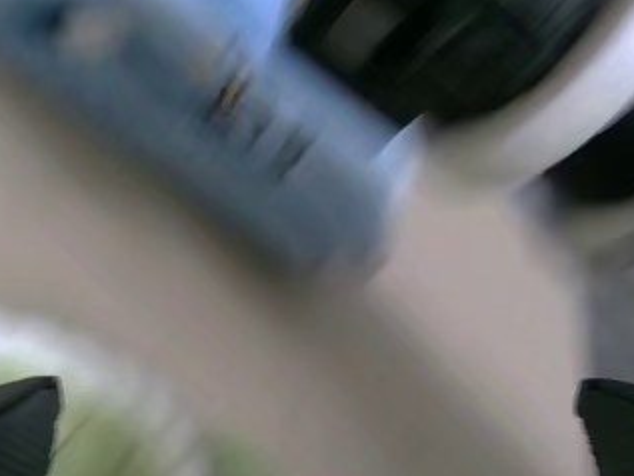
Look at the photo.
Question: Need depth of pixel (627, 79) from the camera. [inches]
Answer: 5.1in

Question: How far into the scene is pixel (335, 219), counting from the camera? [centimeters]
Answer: 28.0cm

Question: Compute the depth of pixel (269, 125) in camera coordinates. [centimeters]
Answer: 26.6cm

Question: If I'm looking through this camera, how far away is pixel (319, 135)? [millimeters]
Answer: 271mm

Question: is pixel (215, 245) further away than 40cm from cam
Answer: no

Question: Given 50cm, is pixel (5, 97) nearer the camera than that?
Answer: yes

